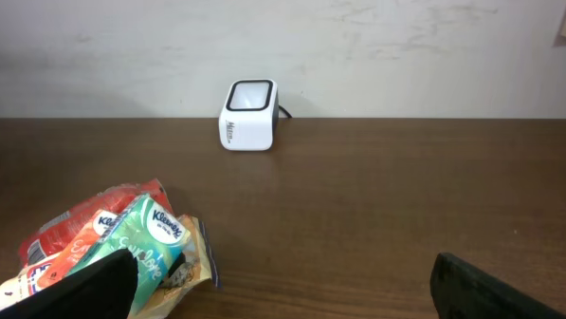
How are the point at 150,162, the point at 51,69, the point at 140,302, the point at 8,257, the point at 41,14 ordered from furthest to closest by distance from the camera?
the point at 51,69, the point at 41,14, the point at 150,162, the point at 8,257, the point at 140,302

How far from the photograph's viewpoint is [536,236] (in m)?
0.320

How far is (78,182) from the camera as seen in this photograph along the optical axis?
0.478 metres

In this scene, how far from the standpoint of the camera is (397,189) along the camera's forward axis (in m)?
0.407

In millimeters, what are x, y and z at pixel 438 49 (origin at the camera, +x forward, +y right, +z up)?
(532, 272, 192)

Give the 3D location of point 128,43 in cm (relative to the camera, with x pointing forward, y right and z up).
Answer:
(62.0, -31.6, 23.8)

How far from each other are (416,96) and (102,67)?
653 mm

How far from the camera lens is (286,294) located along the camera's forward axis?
282mm

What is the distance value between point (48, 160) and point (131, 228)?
1.474ft

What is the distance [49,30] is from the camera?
2.080 ft

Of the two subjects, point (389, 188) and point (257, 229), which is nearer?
point (257, 229)

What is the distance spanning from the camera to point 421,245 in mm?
322

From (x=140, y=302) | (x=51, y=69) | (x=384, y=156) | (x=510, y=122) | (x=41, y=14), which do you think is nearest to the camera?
(x=140, y=302)

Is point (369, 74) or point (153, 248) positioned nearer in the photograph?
point (153, 248)

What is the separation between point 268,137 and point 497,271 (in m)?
0.345

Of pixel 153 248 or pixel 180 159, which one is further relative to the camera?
pixel 180 159

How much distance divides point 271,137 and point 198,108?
9.45 inches

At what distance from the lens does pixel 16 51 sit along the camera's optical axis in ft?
2.205

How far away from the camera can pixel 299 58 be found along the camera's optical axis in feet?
1.902

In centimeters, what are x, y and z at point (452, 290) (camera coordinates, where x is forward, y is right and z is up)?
(8.4, 4.7, -3.6)

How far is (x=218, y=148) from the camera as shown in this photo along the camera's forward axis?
54.5 centimetres

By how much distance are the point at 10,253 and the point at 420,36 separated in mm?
660

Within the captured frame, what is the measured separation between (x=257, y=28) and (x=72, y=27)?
39.1cm
